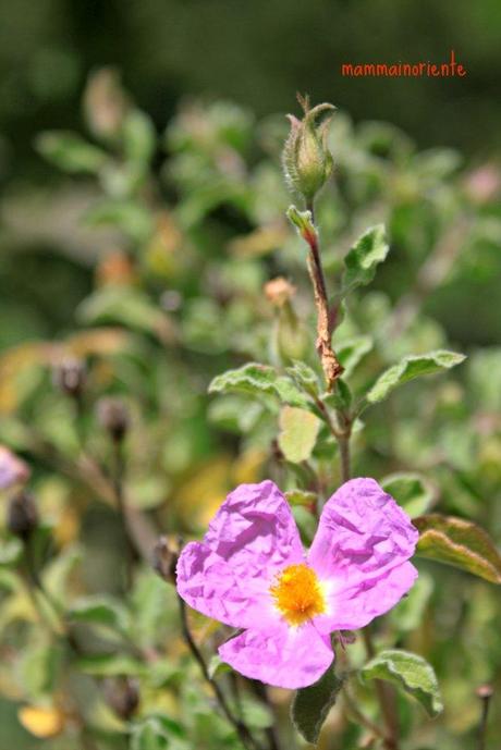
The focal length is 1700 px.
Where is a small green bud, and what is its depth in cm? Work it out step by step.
Position in the image: (308, 150)
Edges: (306, 201), (307, 97)
Apparent size = √((307 - 306)² + (201 - 97)²) = 104 px
Actual size ≈ 2.0 cm
Distance from the camera = focal length × actual size / apparent size = 1700 × 2.0 / 104 = 32.7 cm
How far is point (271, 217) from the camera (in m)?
0.526
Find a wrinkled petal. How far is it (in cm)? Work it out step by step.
Position in the image: (363, 553)
Edges: (356, 627), (368, 479)
Apparent size = √((368 - 356)² + (627 - 479)²) = 148 px
Actual size ≈ 2.9 cm
Distance from the camera = focal length × actual size / apparent size = 1700 × 2.9 / 148 = 33.3 cm
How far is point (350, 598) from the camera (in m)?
0.333
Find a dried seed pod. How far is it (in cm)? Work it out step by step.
Position in the image: (113, 417)
Edges: (106, 396), (121, 441)
Apparent size = √((121 - 106)² + (441 - 396)²) = 47 px
Actual size ≈ 1.2 cm
Distance from the camera = focal length × actual size / apparent size = 1700 × 1.2 / 47 = 43.4 cm
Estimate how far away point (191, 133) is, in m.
0.545
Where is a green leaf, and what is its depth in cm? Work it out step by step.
Position in the image: (412, 371)
Edges: (366, 395), (463, 354)
Apparent size = √((463 - 366)² + (395 - 354)²) = 105 px
Actual size ≈ 2.1 cm
Distance from the camera = focal length × actual size / apparent size = 1700 × 2.1 / 105 = 34.0 cm
